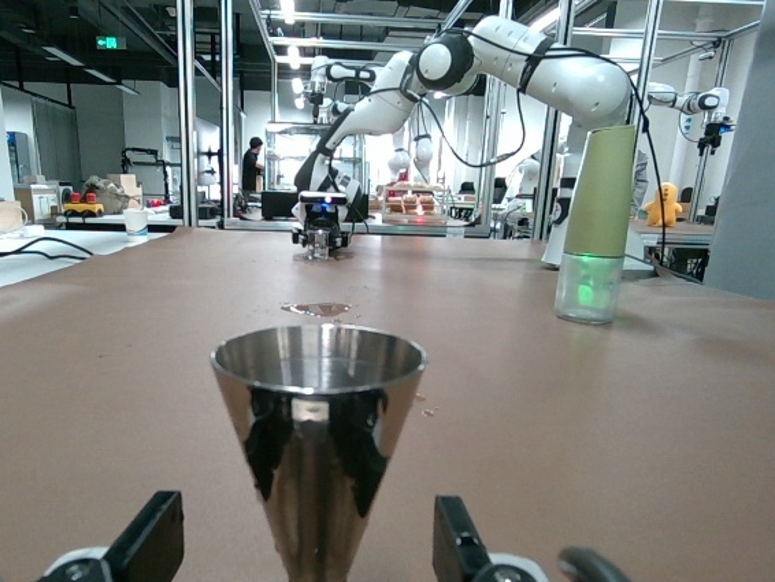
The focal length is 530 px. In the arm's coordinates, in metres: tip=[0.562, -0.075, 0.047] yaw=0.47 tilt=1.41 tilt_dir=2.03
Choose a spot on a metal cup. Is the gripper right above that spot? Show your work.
Metal cup: at (318, 447)
Going straight down, the gripper lands: below the image
Error right in the image ≈ 0.006 m
Error up in the image ≈ -0.049 m (measured parallel to the ground, though from here the point appears above the landing spot)
Image right, in the arm's axes = (cos(yaw), sin(yaw)) = (cos(0.47), sin(0.47)) = (0.892, 0.453)
Image up, in the arm's axes = (-sin(yaw), cos(yaw)) = (-0.453, 0.892)
Move = error right × image right + error up × image up = 0.006 × (0.892, 0.453) + (-0.049) × (-0.453, 0.892) = (0.028, -0.041) m
New position = tip + move = (0.562, -0.075) + (0.028, -0.041) = (0.590, -0.116) m
Distance to move = √(0.028² + (-0.041)²) = 0.050 m
Lined up (within 0.02 m)? 0.050 ≥ 0.02, so no
